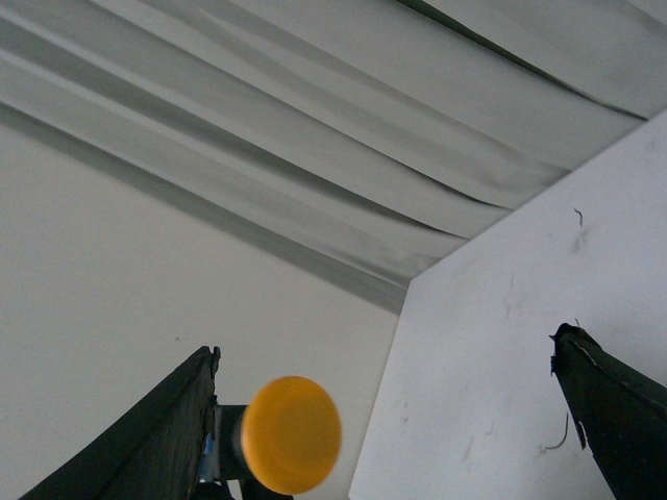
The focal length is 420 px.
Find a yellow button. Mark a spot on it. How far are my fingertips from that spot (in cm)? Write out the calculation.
Where the fingertips would meet: at (367, 348), depth ≈ 10.0 cm
Yellow button: at (290, 429), depth ≈ 13.9 cm
Ahead = object depth - fingertip depth = 13.9 - 10.0 = 3.9 cm
Right of the fingertips ≈ -2.3 cm
Down from the fingertips ≈ 3.6 cm
Distance = √(ahead² + right² + down²) = √(3.9² + (-2.3)² + 3.6²) = 5.8 cm
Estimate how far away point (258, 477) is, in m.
0.13
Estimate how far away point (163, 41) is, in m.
0.55
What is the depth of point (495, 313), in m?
0.62
